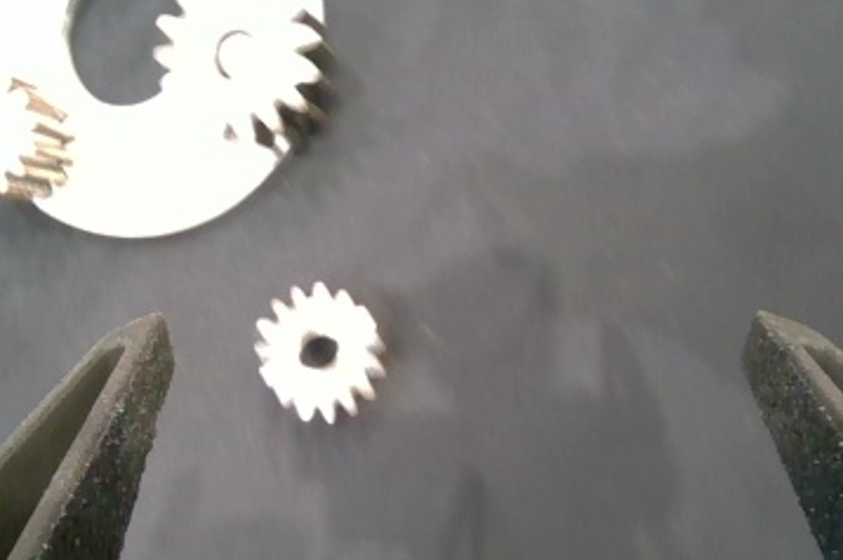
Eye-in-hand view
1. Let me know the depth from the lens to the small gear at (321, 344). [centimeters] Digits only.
26.1
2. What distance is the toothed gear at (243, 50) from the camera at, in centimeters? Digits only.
23.8
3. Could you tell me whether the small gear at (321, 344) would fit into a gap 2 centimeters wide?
Nope.
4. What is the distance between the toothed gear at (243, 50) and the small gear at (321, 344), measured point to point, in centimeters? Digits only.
9.7
